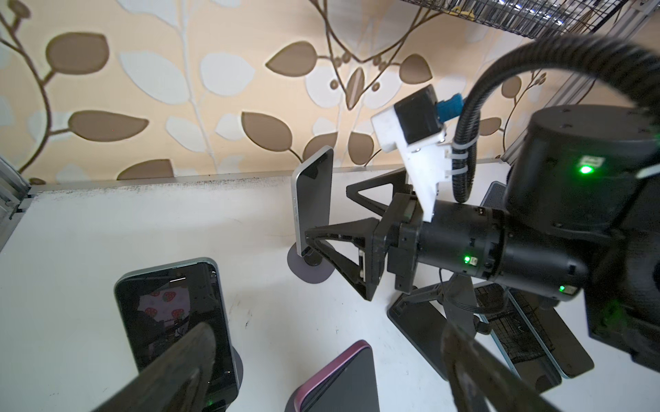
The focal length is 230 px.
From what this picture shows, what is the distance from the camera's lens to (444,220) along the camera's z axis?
187mm

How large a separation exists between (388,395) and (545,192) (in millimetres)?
293

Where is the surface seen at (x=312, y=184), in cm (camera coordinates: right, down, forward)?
(-1.9, -2.3, 26.8)

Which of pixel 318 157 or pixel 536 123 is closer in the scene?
pixel 536 123

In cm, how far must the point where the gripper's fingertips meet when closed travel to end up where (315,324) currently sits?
26.6

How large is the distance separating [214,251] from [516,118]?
0.819 m

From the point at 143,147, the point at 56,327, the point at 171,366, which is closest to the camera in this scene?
the point at 171,366

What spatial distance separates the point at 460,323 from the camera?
28.4 cm

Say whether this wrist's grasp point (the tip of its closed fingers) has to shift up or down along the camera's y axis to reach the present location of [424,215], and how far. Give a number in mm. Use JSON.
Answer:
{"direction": "up", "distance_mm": 43}

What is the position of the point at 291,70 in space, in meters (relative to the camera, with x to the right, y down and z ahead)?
(-0.064, -0.216, 0.393)

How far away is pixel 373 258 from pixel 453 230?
6.9 centimetres

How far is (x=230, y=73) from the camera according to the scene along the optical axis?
0.369m

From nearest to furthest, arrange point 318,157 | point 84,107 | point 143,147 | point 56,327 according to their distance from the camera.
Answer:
point 318,157, point 56,327, point 84,107, point 143,147

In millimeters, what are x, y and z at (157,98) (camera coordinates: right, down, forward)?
(-274, -160, 367)

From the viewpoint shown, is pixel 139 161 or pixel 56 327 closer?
pixel 56 327

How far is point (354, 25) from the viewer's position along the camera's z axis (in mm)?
370

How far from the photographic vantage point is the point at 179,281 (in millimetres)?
187

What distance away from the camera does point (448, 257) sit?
0.605 ft

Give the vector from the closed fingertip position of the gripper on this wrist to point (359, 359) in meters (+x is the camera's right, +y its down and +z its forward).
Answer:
(0.025, 0.066, 0.092)

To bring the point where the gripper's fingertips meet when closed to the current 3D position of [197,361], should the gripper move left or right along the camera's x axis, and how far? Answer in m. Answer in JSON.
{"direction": "left", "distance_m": 0.047}

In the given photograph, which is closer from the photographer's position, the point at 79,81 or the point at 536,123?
the point at 536,123

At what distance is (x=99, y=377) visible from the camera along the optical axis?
0.261 meters

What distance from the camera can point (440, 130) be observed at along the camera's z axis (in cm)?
16.2

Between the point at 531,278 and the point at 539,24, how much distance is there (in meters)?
0.305

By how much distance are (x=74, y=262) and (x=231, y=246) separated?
0.209 m

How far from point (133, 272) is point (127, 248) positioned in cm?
24.2

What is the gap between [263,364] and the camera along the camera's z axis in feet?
0.968
